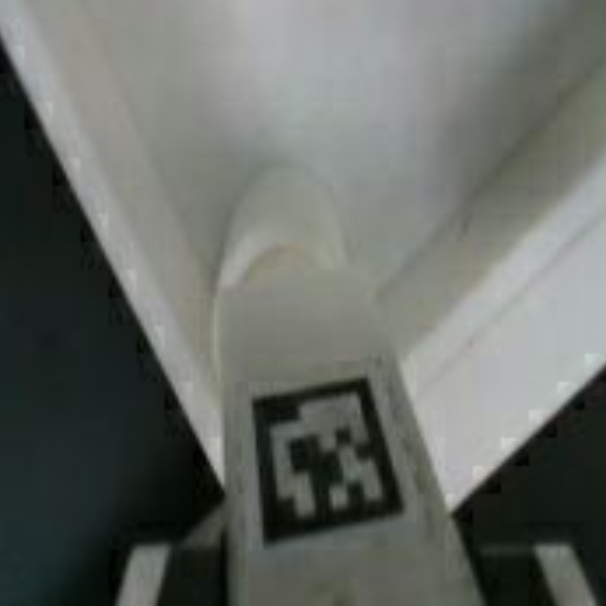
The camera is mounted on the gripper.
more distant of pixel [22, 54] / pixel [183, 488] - pixel [183, 488]
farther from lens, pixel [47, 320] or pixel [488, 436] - pixel [47, 320]
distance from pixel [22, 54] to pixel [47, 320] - 5.6 cm
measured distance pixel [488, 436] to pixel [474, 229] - 2.9 cm
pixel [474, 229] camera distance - 13.8 cm
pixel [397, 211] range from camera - 14.9 cm
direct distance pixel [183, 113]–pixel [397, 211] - 5.8 cm
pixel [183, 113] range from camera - 14.2 cm
